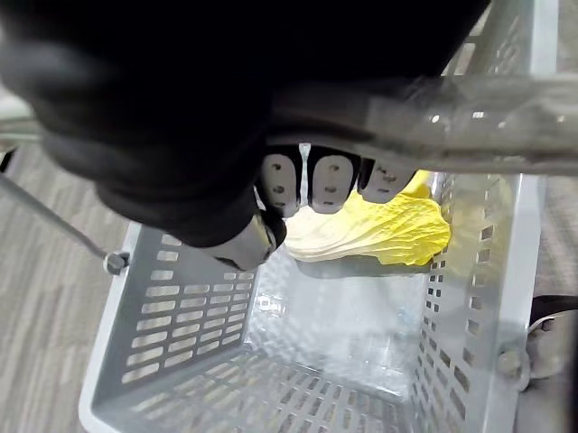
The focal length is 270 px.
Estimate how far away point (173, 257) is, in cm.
26.6
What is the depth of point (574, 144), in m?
0.050
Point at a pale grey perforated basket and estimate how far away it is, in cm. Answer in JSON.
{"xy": [346, 345], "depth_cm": 32.6}
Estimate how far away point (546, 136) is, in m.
0.051
